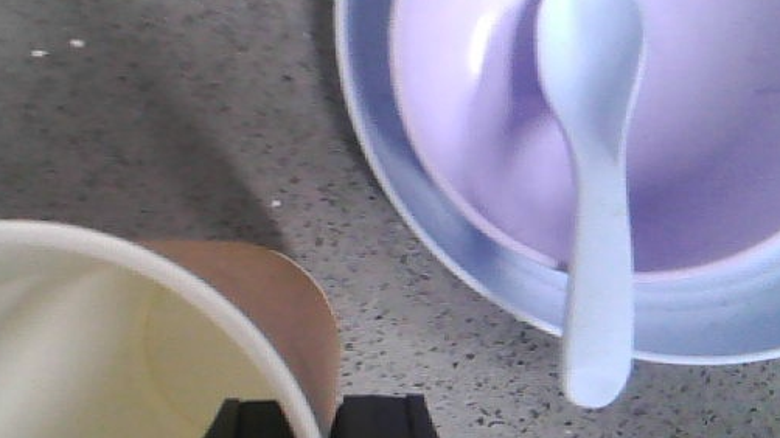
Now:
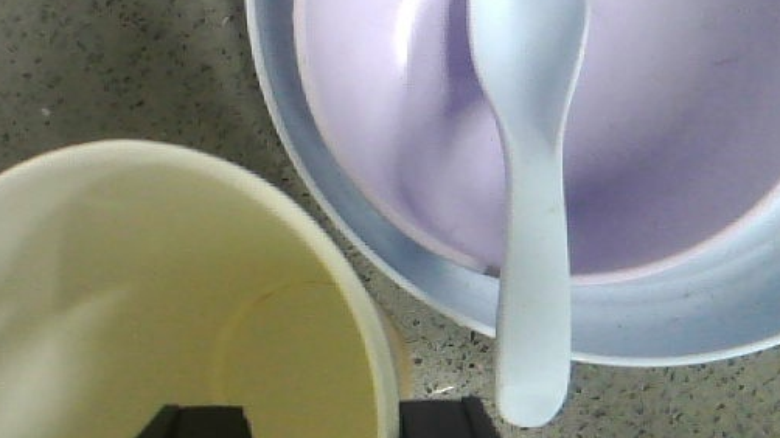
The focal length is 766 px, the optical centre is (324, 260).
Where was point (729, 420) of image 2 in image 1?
[760, 422]
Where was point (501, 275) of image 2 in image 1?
[569, 269]
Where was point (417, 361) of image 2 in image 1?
[469, 356]
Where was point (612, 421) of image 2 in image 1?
[651, 420]
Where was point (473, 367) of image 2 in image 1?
[521, 364]
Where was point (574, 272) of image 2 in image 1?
[636, 270]
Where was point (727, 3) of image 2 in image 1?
[773, 39]
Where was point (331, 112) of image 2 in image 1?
[416, 118]
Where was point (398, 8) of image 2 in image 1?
[469, 31]
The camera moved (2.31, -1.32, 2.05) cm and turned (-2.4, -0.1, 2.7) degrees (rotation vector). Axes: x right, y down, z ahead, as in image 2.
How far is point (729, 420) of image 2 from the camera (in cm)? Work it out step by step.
Same point in image 1: (760, 422)
Lens distortion: small
Without the rotation = (760, 422) rotated by (2.4, 0.1, -2.7) degrees = (765, 368)
Parallax in y = 368 - 420 = -52 px
Pixels from centre = 368 - 260 = 108 px
Depth = (focal length * move down - pixels from centre * move ahead) / parallax = (766 * (-1.32) - 108 * 2.05) / (-52) = (-1011.12 - 221.4) / (-52) = -1232.52 / (-52) = 23.7 cm
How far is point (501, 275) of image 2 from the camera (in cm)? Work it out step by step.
Same point in image 1: (569, 269)
Lens distortion: small
Without the rotation = (569, 269) rotated by (2.4, 0.1, -2.7) degrees = (570, 225)
Parallax in x = 570 - 501 = 69 px
Pixels from centre = 570 - 324 = 246 px
Depth = (focal length * move right - pixels from centre * move ahead) / parallax = (766 * 2.31 - 246 * 2.05) / 69 = (1769.46 - 504.3) / 69 = 1265.16 / 69 = 18.3 cm
